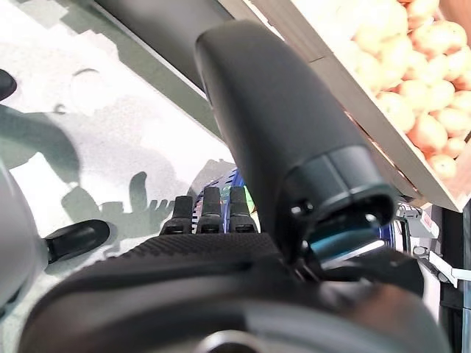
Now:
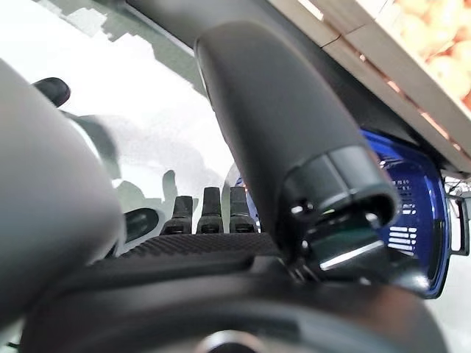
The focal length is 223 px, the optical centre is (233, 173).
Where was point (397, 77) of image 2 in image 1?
[351, 108]
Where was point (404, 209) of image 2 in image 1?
hidden
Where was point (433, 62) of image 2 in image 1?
[382, 98]
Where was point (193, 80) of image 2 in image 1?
[159, 86]
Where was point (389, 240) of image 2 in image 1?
hidden
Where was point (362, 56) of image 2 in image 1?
hidden
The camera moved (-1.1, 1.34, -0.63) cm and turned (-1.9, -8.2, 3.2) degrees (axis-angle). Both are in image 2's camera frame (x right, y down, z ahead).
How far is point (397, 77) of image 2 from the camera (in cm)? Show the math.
Match in image 1: (351, 108)
Lens distortion: small
Without the rotation = (351, 108) rotated by (1.9, 8.2, -3.2) degrees = (393, 85)
Parallax in y = 85 - 77 = 8 px, too small to triangulate
Estimated depth ≈ 30.6 cm
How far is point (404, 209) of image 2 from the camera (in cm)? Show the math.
Match in image 1: hidden, so can't triangulate
Estimated depth ≈ 45.4 cm
